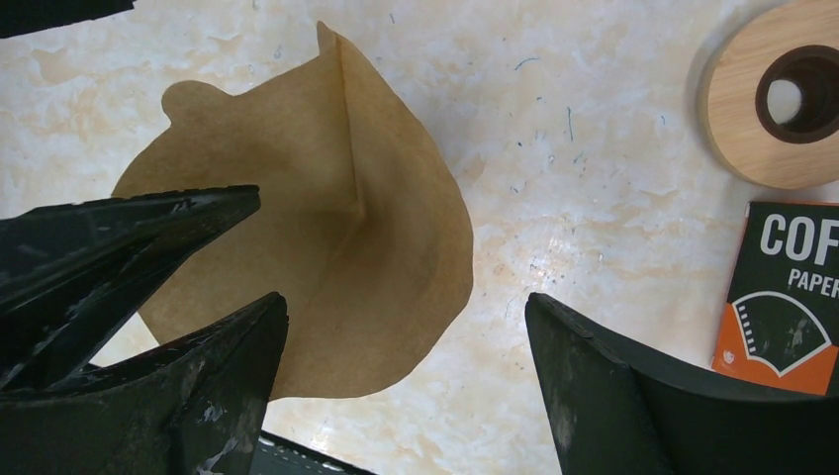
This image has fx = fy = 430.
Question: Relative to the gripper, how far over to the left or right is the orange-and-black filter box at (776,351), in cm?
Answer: Right 23 cm

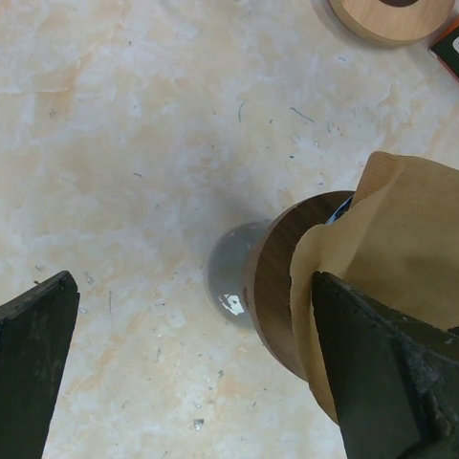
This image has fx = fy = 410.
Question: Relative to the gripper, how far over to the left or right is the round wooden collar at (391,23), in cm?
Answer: Right 17 cm

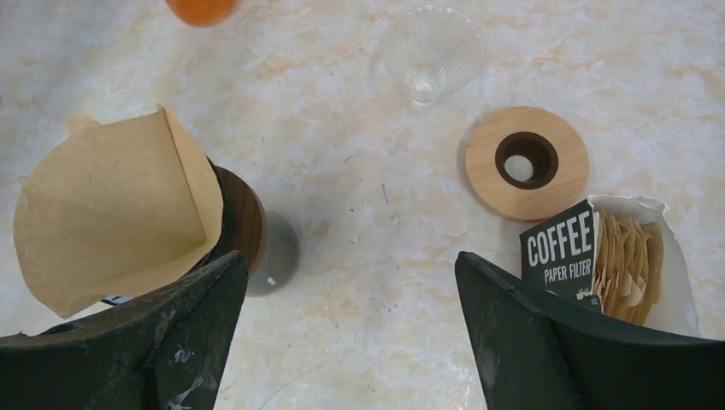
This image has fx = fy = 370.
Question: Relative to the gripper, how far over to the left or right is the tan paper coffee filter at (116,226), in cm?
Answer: Left 14 cm

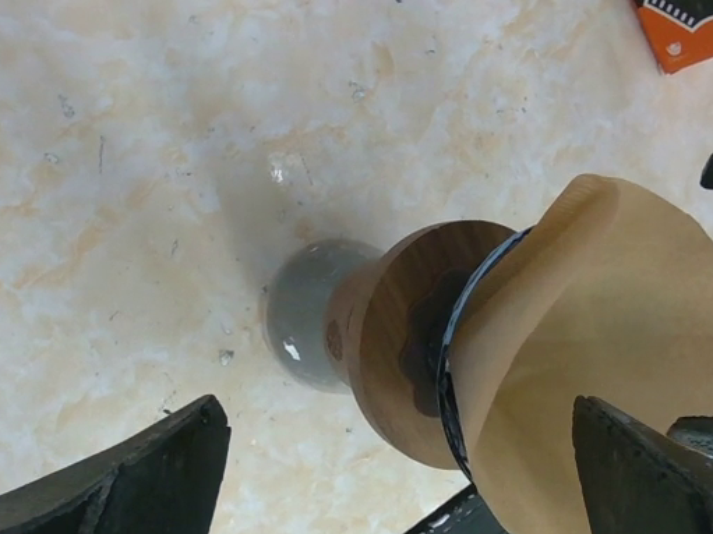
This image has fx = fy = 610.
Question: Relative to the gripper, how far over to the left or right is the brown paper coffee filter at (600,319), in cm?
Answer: Right 7 cm

